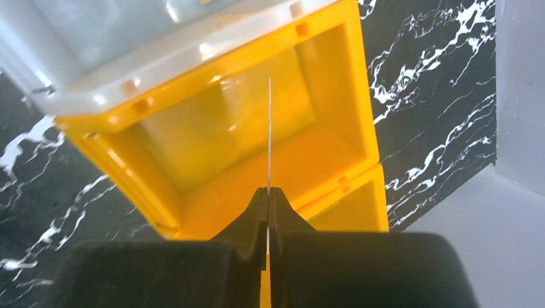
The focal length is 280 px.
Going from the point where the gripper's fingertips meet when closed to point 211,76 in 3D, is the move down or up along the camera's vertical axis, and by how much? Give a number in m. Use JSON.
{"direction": "up", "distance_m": 0.058}

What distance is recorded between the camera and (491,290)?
0.34 m

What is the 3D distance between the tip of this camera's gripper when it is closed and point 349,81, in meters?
0.09

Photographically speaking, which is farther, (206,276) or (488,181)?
(488,181)

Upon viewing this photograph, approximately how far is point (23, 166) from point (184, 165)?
0.360 ft

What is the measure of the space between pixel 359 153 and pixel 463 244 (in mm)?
302

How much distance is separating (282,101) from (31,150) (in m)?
0.19

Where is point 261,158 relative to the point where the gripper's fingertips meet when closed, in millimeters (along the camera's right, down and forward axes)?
(-9, -18, 107)

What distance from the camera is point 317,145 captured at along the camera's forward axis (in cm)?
24.1

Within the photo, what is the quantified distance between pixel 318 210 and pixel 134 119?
139 mm

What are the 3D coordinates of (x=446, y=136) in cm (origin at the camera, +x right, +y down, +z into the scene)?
(22.3, -2.6, 35.5)

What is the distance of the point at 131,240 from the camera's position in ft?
0.84

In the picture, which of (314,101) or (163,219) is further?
(314,101)

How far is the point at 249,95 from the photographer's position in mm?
229

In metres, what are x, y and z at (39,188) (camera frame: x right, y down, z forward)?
(-0.175, 0.024, 0.207)

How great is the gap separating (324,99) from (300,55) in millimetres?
40

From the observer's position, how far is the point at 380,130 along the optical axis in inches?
12.11

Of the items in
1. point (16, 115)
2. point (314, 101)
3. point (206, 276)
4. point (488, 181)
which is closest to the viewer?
point (206, 276)

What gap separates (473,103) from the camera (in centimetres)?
34.5

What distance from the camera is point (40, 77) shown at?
0.14m

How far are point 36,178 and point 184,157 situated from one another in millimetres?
105

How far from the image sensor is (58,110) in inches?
5.73

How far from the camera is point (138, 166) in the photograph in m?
0.19

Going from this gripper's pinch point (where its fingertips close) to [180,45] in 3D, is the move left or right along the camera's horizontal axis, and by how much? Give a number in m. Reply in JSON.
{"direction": "left", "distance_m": 0.043}

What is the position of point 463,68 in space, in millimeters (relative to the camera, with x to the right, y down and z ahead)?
(213, -99, 309)

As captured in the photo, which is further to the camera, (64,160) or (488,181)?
(488,181)

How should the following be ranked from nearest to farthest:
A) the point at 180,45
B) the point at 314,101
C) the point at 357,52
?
the point at 180,45, the point at 357,52, the point at 314,101
